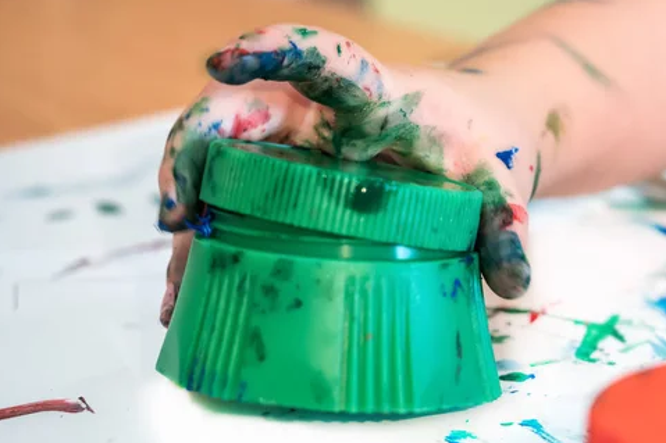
Q1. I want the one farther from the camera, the green paint container at (x=333, y=288) or the point at (x=18, y=228).
A1. The point at (x=18, y=228) is the more distant one.

Q2. How far back from the lens is the ridged plastic rim? Roughly is fine.
A2. Roughly 411 millimetres from the viewpoint.

Q3. Which sits closer to the camera, the point at (x=337, y=177) or the point at (x=645, y=47), in this frame?
A3. That's the point at (x=337, y=177).

Q4. I'd like the distance from the camera to the point at (x=291, y=67). Roughly is fine.
A4. It's about 402 millimetres away.

Q5. What is the Euclidean distance between the point at (x=18, y=228) and the ridged plastic rim at (x=342, y=196)? Roughly is fine.
A5. 217 millimetres

